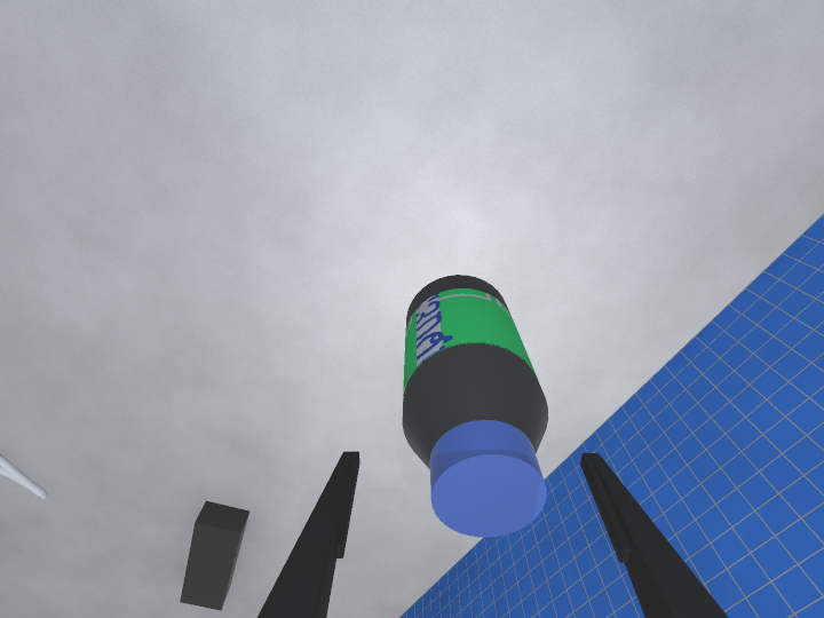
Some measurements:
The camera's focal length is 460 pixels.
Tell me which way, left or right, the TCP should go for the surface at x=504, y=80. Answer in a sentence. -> The answer is right.
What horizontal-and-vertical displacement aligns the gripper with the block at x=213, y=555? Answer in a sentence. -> Slide 130 millimetres left and 144 millimetres down.
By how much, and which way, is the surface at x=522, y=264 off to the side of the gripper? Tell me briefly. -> Maybe 29 millimetres right.
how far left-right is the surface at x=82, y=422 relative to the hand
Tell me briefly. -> Roughly 187 millimetres left for the surface at x=82, y=422.
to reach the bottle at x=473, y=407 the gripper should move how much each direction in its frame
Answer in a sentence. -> It needs 1 millimetre right, 13 millimetres up and 5 millimetres forward.
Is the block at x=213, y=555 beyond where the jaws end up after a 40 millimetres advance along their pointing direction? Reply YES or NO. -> YES.
